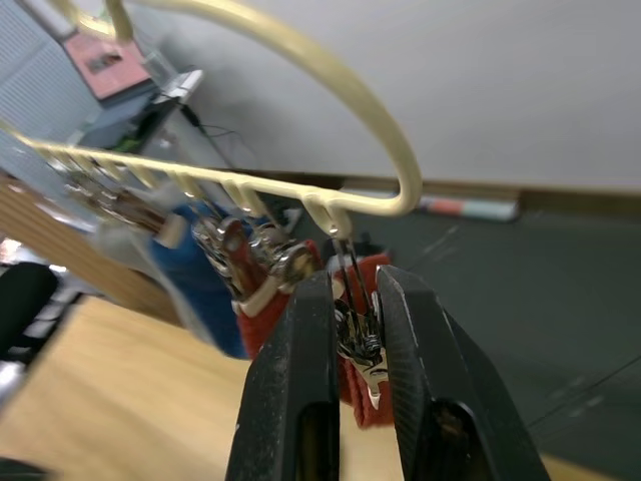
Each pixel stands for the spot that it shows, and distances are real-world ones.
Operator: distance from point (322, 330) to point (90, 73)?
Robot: That's roughly 135.3 cm.
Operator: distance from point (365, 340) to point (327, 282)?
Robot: That's roughly 2.2 cm.
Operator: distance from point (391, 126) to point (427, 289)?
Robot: That's roughly 3.6 cm.
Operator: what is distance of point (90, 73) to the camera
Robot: It's roughly 113.1 cm from the lens.
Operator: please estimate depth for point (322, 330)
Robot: I'd estimate 7.2 cm.
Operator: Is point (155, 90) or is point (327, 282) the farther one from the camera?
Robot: Farther: point (155, 90)
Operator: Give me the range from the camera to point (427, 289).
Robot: It's 8.2 cm away.
